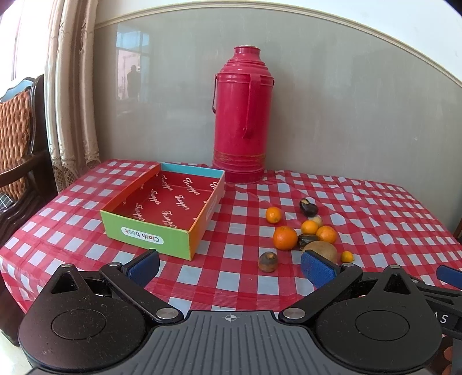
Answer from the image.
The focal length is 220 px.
> Can you estimate how wide the dark round fruit near (x=268, y=259) actually is?
28 millimetres
> distance camera the orange near (x=284, y=237)
338 millimetres
> What's the camera depth reading for the dark round fruit near (x=268, y=259)?
303 millimetres
